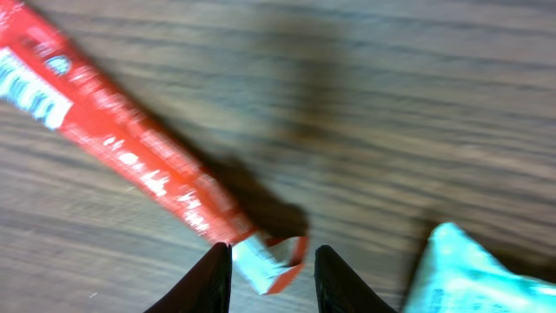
Lining up with the white barcode label near (26,89) — what's the left/right and up/down move for the gripper? Answer in a sentence.
In its own frame, the gripper should go toward the white barcode label near (26,89) by 0.092 m to the left and 0.050 m up.
Lining up with the long red packet near (55,86) — what's the left/right and up/down move for the gripper? Answer in a sentence.
In its own frame, the gripper should go toward the long red packet near (55,86) by 0.080 m to the left and 0.052 m up.
How much more must the gripper move forward for its fingers to be level with the white barcode label near (26,89)? Answer in a sentence.
The gripper's remaining advance to be level with the white barcode label near (26,89) is 0.031 m.
